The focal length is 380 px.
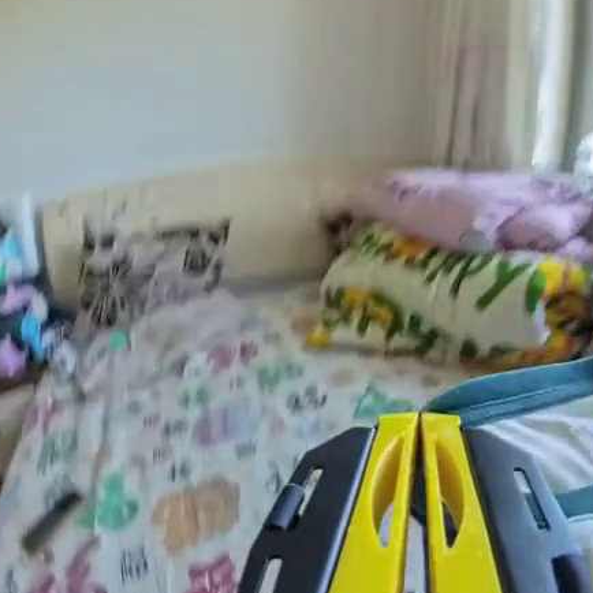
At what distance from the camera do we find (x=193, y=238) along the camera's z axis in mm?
1662

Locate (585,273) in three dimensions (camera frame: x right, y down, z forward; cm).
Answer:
(83.0, -11.7, 93.0)

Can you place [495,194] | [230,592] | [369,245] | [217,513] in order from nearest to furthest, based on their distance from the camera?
[230,592]
[217,513]
[495,194]
[369,245]

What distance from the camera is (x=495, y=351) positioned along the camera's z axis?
94.9 centimetres

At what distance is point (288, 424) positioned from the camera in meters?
0.86

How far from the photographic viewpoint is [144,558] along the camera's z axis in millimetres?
548

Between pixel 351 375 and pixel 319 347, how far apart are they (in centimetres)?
21.9

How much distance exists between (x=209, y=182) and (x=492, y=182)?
125.8 cm

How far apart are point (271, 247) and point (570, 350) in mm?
1403

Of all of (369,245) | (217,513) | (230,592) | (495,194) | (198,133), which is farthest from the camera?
(198,133)

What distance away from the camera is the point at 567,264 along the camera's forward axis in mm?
907

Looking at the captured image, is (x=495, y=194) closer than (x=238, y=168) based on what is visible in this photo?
Yes

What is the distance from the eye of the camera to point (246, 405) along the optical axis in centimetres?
97.1

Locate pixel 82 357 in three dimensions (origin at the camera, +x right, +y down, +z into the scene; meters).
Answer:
(-0.790, 0.168, 1.333)

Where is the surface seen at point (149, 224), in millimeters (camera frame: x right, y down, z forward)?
(-654, -334, 1715)

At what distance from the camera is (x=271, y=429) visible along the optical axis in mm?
851

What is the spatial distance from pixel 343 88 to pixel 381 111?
0.804 ft

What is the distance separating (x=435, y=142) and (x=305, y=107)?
0.68m

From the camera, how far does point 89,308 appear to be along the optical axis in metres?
1.49

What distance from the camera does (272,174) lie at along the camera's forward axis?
192.7 cm

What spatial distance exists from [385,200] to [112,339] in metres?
1.14

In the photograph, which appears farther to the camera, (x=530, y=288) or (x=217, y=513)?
(x=530, y=288)
